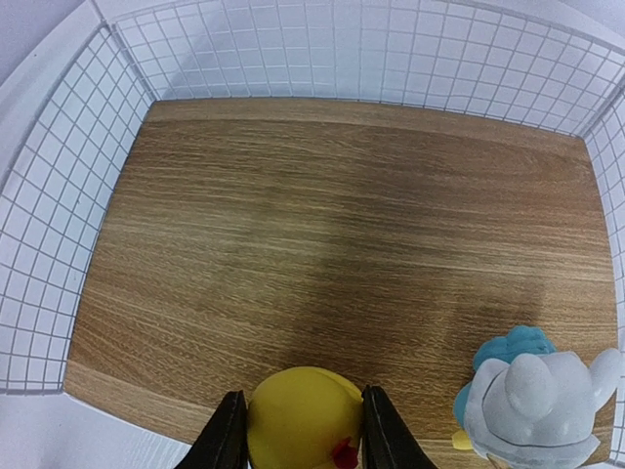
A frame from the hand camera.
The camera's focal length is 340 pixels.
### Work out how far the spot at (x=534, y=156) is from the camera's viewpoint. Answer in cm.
From the viewpoint of this photo, the spot at (x=534, y=156) is 15.7 cm away.

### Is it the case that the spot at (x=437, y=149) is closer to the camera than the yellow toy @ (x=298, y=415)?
Nope

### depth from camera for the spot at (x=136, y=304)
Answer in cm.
The range from the camera to the spot at (x=136, y=304) is 15.0 cm.

